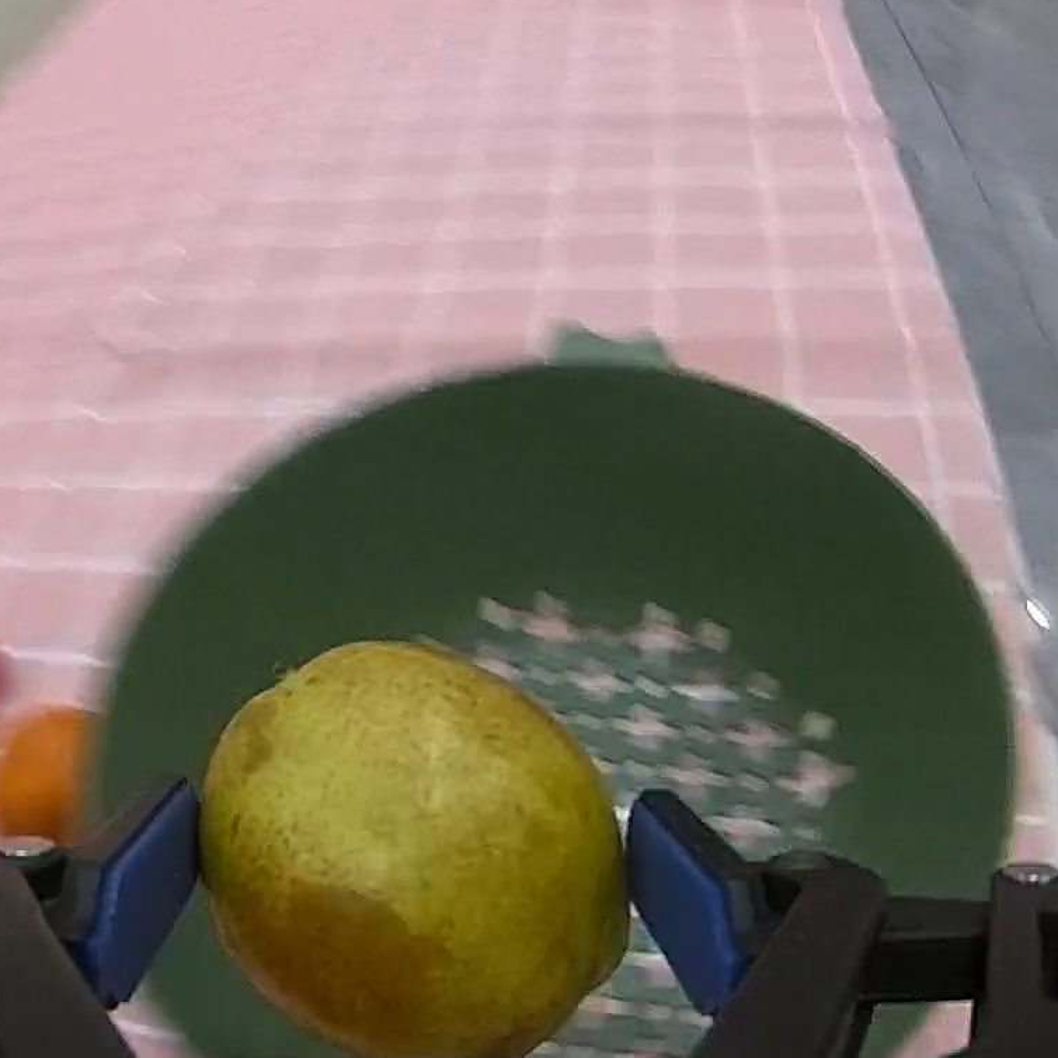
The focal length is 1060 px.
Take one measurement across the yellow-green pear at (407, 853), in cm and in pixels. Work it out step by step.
Real span: about 5.0 cm
Edges: (202, 853), (623, 853)
Span in pixels = 623 - 202 = 421 px
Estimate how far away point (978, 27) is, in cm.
131.5
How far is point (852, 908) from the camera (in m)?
0.084
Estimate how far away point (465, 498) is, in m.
0.284
